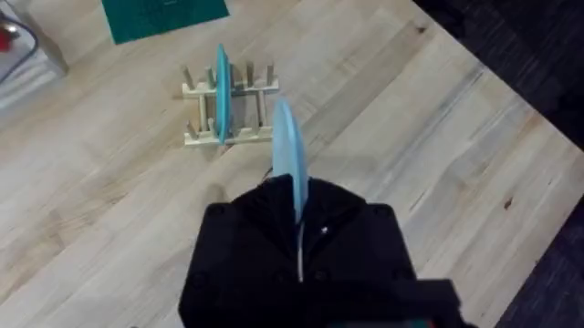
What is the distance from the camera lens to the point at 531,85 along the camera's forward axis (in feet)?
5.240

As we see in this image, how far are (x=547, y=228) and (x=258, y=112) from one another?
432 mm

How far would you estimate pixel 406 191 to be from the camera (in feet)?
1.486

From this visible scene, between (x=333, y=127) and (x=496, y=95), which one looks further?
(x=496, y=95)

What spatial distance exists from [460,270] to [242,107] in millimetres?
360

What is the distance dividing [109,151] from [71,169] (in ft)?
0.156

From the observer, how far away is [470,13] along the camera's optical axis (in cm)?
164.1

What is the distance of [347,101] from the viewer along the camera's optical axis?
474 millimetres

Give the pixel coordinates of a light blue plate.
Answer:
(289, 155)

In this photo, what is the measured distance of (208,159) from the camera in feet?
1.417

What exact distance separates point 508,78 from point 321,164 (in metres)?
1.557

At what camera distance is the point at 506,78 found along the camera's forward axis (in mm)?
1590

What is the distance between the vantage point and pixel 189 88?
43.2 centimetres

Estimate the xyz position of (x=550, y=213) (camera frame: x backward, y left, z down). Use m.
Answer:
(-0.471, -0.360, 0.077)

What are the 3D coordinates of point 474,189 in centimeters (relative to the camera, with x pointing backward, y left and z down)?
(-46.5, -24.8, 4.2)

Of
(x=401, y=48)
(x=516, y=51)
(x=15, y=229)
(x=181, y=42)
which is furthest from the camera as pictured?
(x=516, y=51)

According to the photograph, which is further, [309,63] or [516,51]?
[516,51]

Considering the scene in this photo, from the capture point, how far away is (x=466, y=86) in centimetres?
50.3
